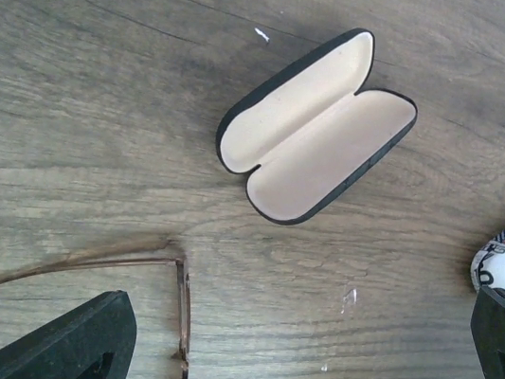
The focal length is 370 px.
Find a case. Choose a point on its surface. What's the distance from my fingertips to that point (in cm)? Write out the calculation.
Where the fingertips would meet: pixel (303, 311), depth ~ 9.5 cm
Case: pixel (307, 133), depth ~ 30.6 cm
Ahead = object depth - fingertip depth = 30.6 - 9.5 = 21.1 cm
Right of the fingertips ~ 0.4 cm
Down from the fingertips ~ -7.0 cm
Straight-line distance = sqrt(ahead**2 + right**2 + down**2) = sqrt(21.1**2 + 0.4**2 + (-7.0)**2) = 22.2 cm
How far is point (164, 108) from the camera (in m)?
0.271
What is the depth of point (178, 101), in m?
0.275
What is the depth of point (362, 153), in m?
0.283
